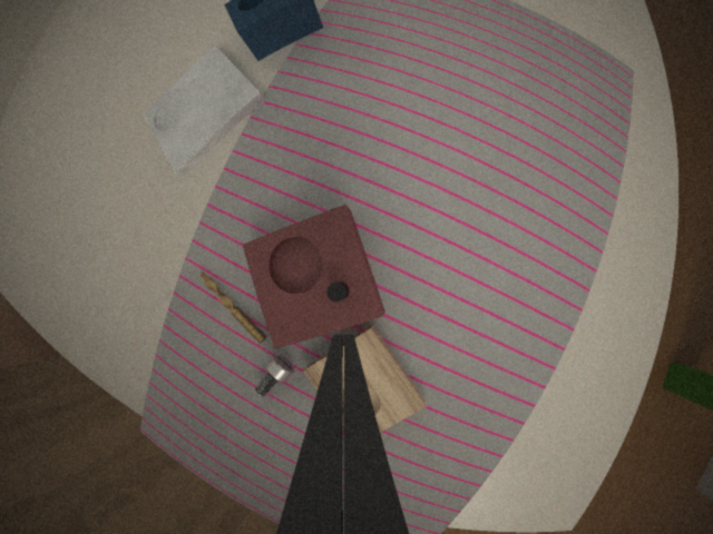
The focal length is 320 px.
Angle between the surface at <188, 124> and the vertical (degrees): 89
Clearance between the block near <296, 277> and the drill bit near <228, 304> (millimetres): 13
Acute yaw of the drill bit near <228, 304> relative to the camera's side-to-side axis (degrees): 42
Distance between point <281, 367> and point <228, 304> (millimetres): 65
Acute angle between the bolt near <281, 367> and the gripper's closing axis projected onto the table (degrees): 50
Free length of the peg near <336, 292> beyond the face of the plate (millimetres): 13
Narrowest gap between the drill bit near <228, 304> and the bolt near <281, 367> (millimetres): 14
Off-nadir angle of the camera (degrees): 8
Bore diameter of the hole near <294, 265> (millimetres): 37
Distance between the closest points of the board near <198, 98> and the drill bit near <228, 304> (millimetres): 89
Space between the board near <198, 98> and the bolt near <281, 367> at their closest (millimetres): 173
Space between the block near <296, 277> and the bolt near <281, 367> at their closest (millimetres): 10
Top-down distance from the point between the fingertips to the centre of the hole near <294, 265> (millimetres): 54
